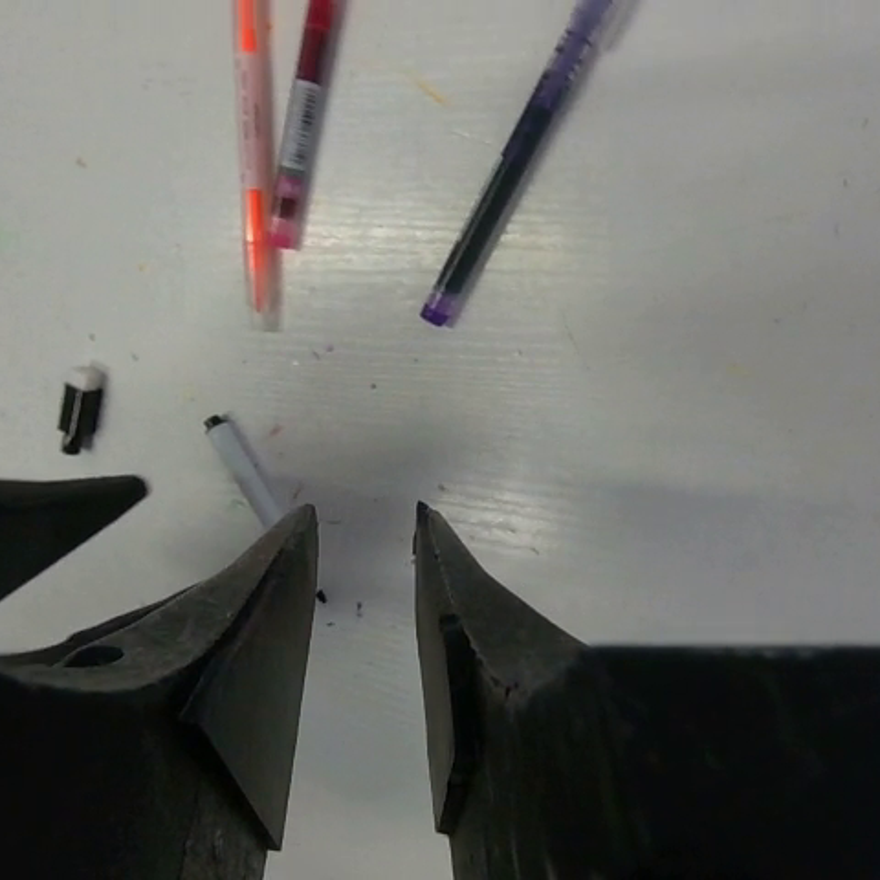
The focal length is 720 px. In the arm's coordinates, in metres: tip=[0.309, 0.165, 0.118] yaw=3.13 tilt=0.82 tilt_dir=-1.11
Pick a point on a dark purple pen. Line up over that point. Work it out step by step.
Dark purple pen: pixel (580, 37)
Spot straight below the gripper: (519, 441)
Offset right in the image ~ 0.018 m
Offset up in the image ~ 0.125 m
Image right, in the arm's axes = (cos(yaw), sin(yaw)) = (cos(3.13), sin(3.13)) = (-1.000, 0.012)
Image up, in the arm's axes = (-sin(yaw), cos(yaw)) = (-0.012, -1.000)
Move = offset right * image right + offset up * image up = 0.018 * (-1.000, 0.012) + 0.125 * (-0.012, -1.000) = (-0.019, -0.125) m
New position = tip + move = (0.309, 0.165) + (-0.019, -0.125) = (0.290, 0.040) m
Distance to move = sqrt((-0.019)**2 + (-0.125)**2) = 0.126 m
Lined up before the move (within 0.02 m)? 0.126 >= 0.02, so no
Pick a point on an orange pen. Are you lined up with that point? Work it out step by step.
Orange pen: pixel (253, 87)
Spot straight below the gripper: (519, 441)
Offset right in the image ~ -0.101 m
Offset up in the image ~ 0.126 m
Image right, in the arm's axes = (cos(yaw), sin(yaw)) = (cos(3.13), sin(3.13)) = (-1.000, 0.012)
Image up, in the arm's axes = (-sin(yaw), cos(yaw)) = (-0.012, -1.000)
Move = offset right * image right + offset up * image up = -0.101 * (-1.000, 0.012) + 0.126 * (-0.012, -1.000) = (0.099, -0.127) m
New position = tip + move = (0.309, 0.165) + (0.099, -0.127) = (0.408, 0.038) m
Distance to move = sqrt(0.099**2 + (-0.127)**2) = 0.161 m
Lined up (within 0.02 m)? 0.161 >= 0.02, so no
